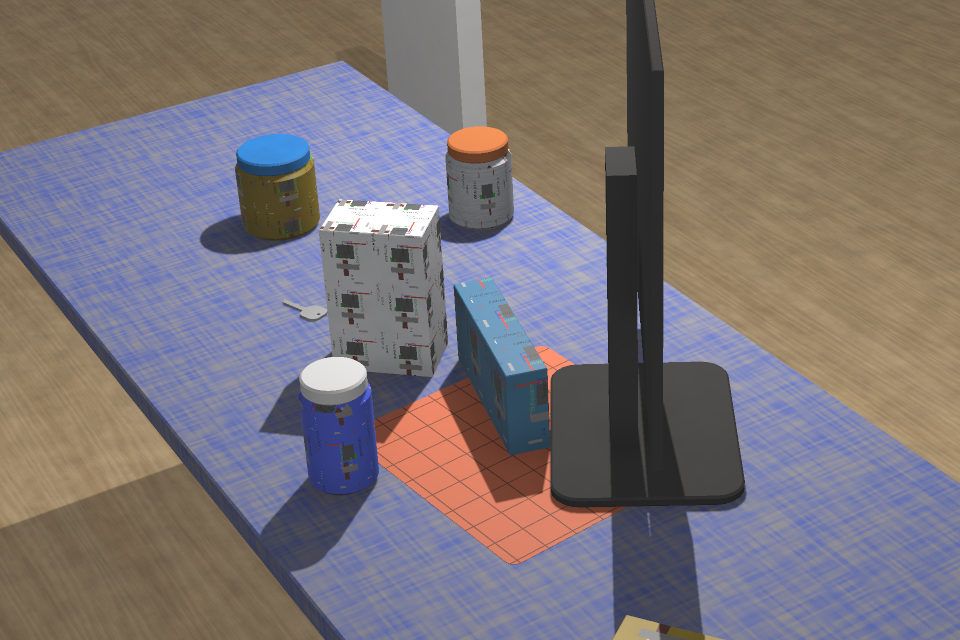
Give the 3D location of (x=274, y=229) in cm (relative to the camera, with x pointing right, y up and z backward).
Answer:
(-22.9, 10.1, -197.9)

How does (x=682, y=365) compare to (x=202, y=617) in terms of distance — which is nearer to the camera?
(x=682, y=365)

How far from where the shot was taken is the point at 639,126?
55.77 inches

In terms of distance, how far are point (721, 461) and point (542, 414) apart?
165mm

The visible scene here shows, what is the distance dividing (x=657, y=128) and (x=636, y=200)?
29.2 centimetres

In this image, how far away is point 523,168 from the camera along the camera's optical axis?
4.065 m

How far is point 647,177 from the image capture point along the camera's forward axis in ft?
4.201

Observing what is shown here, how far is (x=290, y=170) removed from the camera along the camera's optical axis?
1953mm

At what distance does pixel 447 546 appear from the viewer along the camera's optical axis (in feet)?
4.936

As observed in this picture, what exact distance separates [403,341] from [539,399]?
188 millimetres

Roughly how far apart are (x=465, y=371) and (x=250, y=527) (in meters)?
0.297

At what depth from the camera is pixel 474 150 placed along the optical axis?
6.364 ft

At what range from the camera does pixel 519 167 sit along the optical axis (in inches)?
160.24

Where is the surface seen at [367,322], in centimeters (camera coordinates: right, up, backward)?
(-10.9, -0.2, -171.7)

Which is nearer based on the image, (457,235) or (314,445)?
(314,445)

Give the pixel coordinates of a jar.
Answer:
[479,178]

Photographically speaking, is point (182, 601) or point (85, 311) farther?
point (182, 601)

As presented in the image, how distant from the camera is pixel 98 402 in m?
3.308

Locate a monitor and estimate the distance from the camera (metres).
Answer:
(694,392), 1.669 metres
